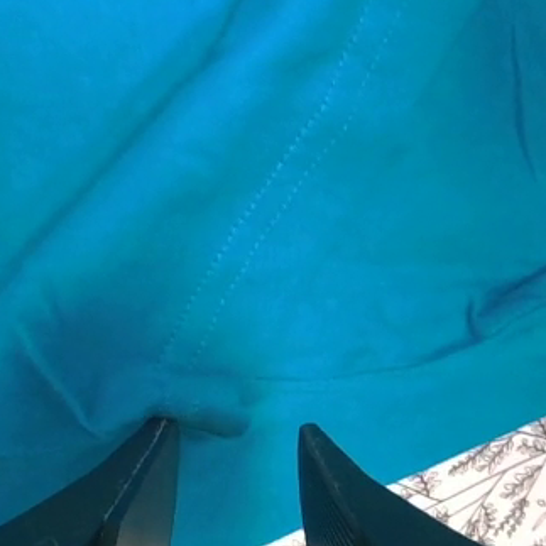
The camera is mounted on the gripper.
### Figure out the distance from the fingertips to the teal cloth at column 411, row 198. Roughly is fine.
0.07 meters

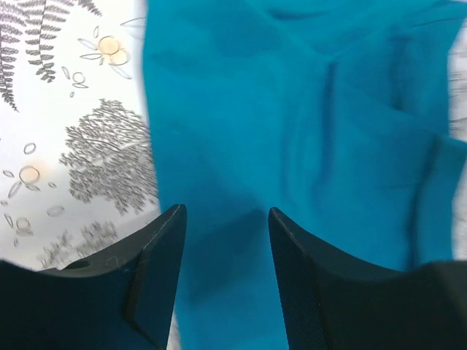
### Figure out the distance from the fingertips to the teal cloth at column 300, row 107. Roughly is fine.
0.09 meters

